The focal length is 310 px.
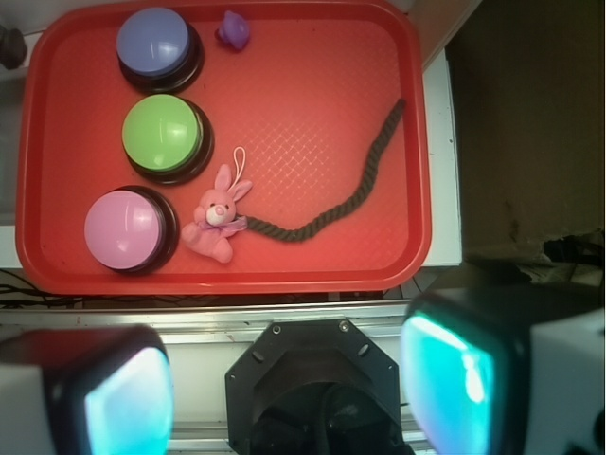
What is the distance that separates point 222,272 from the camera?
1.004 feet

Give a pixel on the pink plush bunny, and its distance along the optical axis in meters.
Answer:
[218,226], 0.284 meters

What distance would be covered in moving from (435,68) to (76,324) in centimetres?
45.8

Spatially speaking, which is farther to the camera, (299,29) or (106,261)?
(299,29)

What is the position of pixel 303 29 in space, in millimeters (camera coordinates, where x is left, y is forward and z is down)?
(-17, 329, -219)

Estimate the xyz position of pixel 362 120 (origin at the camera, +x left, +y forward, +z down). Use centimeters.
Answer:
(-7.7, 32.2, -11.5)

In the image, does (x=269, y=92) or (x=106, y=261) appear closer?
(x=106, y=261)

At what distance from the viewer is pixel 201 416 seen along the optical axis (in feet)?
0.958

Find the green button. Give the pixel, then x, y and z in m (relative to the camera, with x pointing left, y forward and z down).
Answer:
[163, 135], at (0.114, 0.283, -0.089)

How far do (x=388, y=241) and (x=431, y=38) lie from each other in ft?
0.676

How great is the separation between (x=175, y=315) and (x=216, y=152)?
16.4 centimetres

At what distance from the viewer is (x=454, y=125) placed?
324 millimetres

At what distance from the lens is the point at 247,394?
260 mm

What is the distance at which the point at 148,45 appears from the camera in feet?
0.956

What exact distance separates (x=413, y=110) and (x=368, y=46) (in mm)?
88

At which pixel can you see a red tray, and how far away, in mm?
(312, 275), 305 mm

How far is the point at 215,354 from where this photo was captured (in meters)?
0.294

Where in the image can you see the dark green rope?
(353, 203)

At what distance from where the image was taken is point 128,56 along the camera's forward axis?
0.952 ft

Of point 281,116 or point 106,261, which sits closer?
point 106,261

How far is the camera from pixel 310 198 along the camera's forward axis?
0.315 metres
